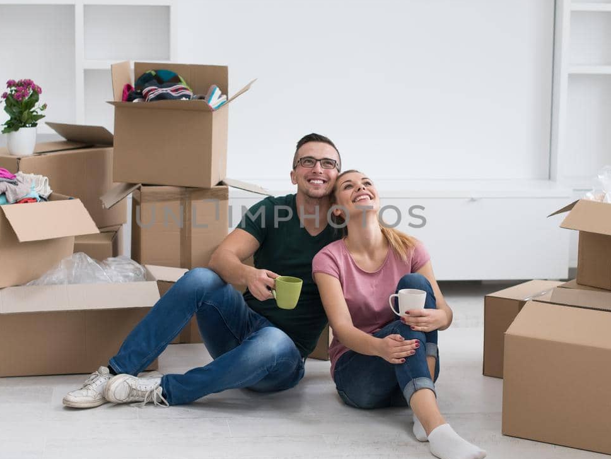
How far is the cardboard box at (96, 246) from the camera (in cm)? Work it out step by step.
Endpoints: (73, 251), (118, 238)
Actual size ≈ 19.0 cm
Size in the image = √((118 − 73)² + (251 − 238)²) = 47 px
Focal length ≈ 930 px
Distance = focal length × actual size / size in the image = 930 × 19.0 / 47 = 376.0 cm
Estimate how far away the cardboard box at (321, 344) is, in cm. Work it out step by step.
Endpoints: (327, 325), (309, 358)
Actual size ≈ 13.6 cm
Size in the image = √((327 − 309)² + (358 − 325)²) = 38 px
Distance = focal length × actual size / size in the image = 930 × 13.6 / 38 = 332.8 cm
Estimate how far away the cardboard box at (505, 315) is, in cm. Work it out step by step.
Endpoints: (546, 280), (484, 376)
Actual size ≈ 39.6 cm
Size in the image = √((546 − 484)² + (376 − 280)²) = 114 px
Distance = focal length × actual size / size in the image = 930 × 39.6 / 114 = 323.1 cm
